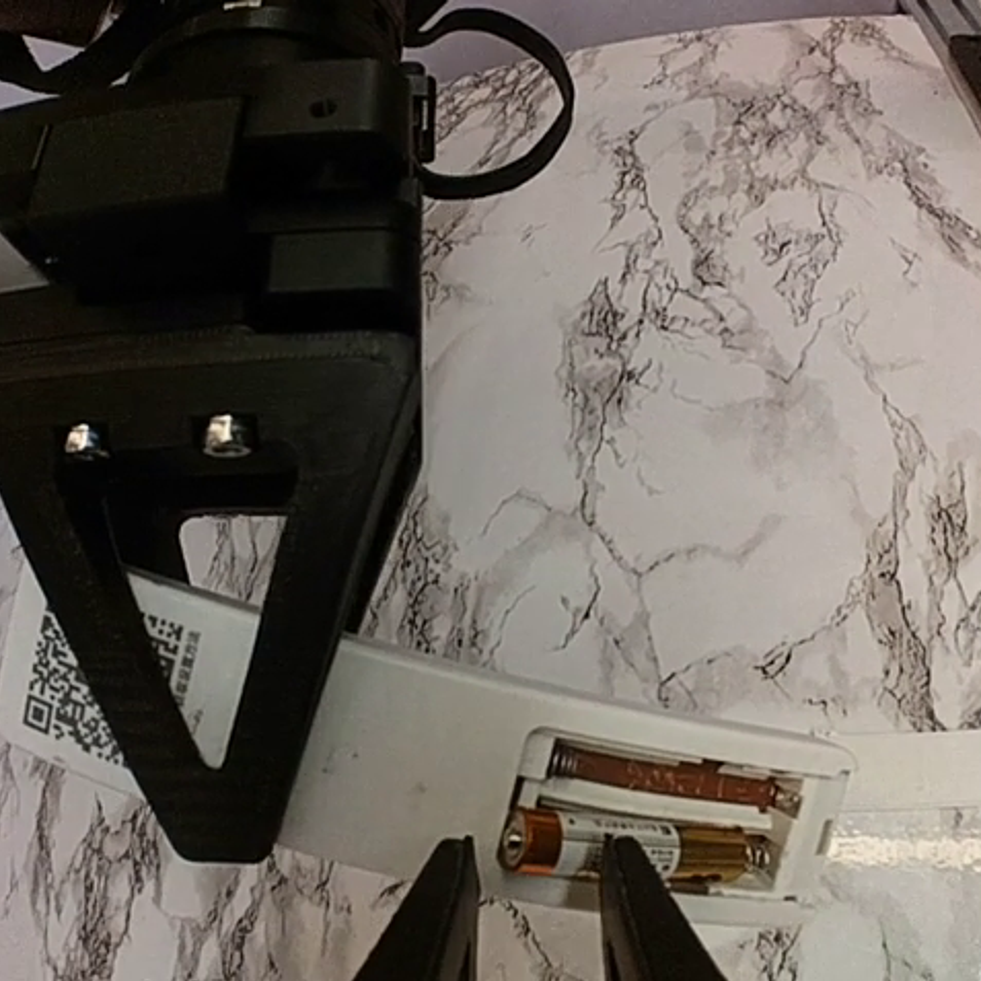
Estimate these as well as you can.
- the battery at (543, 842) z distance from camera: 95 millimeters
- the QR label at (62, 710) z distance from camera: 90 millimeters
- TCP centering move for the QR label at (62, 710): 76 millimeters to the left, then 20 millimeters up
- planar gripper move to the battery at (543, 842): 1 millimeter to the right, then 2 millimeters up
